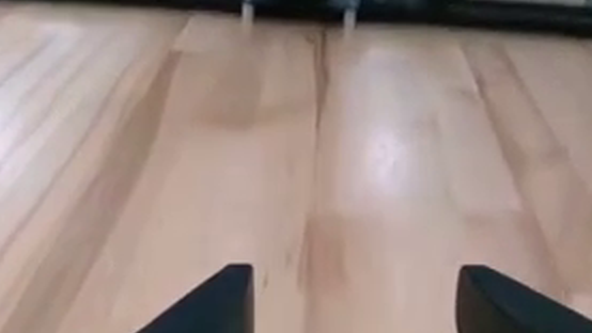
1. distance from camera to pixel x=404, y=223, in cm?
42.7
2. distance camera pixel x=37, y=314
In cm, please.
34.0
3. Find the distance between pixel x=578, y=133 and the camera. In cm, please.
55.1
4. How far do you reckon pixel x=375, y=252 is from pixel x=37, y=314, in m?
0.185
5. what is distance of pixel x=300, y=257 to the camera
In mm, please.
391
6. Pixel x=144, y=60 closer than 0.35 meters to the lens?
No
